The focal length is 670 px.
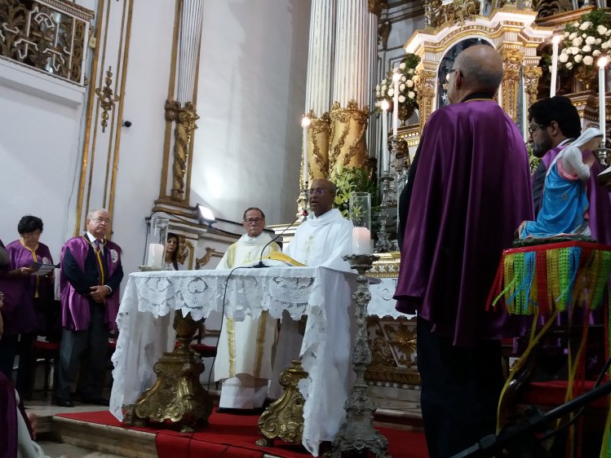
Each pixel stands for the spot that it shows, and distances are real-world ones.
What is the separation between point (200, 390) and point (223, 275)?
800mm

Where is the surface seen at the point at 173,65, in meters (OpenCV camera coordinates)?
(-1.62, -2.00, 8.30)

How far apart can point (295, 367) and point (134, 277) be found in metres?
1.23

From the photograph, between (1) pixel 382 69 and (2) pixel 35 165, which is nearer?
(2) pixel 35 165

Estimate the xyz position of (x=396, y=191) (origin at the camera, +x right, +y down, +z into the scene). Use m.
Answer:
(0.93, -0.38, 6.84)

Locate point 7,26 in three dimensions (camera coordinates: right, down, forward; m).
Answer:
(-2.94, -2.00, 6.74)

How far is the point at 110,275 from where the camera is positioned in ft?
19.4

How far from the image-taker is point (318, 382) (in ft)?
10.8

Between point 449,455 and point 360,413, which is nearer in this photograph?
point 449,455

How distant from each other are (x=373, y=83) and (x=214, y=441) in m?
5.96

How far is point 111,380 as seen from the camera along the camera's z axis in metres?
6.60

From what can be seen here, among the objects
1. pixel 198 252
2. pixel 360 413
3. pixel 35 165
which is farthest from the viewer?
pixel 198 252

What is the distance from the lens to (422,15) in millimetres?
9156

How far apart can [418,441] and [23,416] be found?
2458 mm

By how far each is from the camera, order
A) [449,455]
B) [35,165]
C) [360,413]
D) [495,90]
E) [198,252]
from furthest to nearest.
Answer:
[198,252], [35,165], [360,413], [495,90], [449,455]

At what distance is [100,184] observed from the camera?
7412mm

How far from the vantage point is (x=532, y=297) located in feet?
6.65

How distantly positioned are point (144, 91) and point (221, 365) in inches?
163

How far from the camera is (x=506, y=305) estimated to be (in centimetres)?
208

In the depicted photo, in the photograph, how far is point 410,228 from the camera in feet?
8.04

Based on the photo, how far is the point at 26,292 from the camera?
560 cm

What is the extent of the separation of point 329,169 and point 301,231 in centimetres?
293

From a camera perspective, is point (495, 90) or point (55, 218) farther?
point (55, 218)
